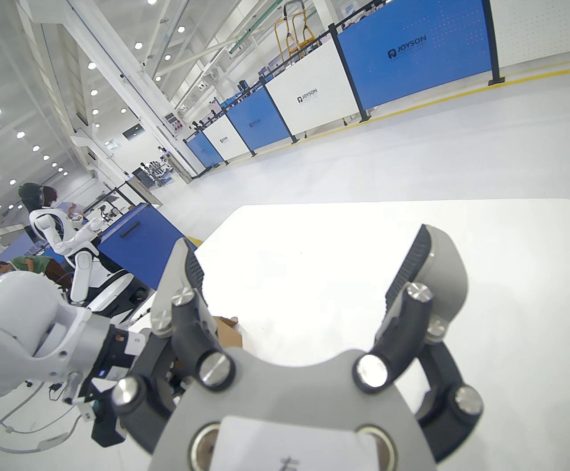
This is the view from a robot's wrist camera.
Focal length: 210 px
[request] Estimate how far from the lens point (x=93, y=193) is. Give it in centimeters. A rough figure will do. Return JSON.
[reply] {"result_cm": 551}
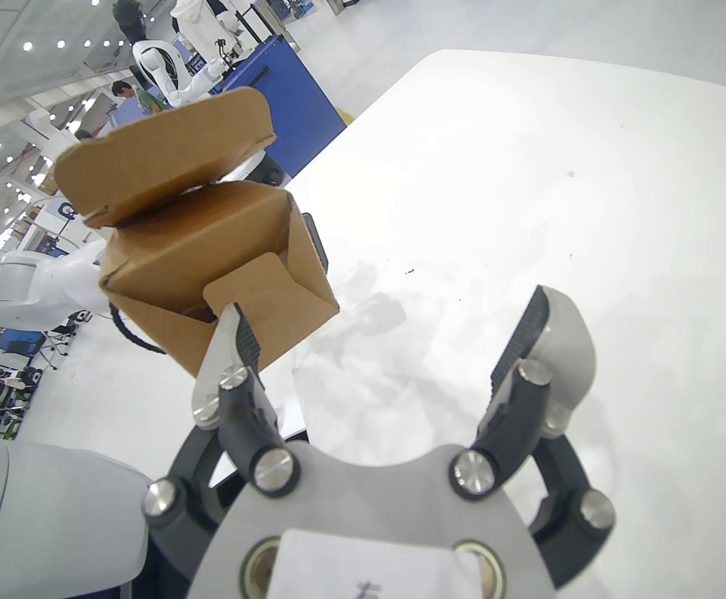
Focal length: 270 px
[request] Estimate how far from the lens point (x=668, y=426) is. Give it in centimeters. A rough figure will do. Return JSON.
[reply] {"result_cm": 17}
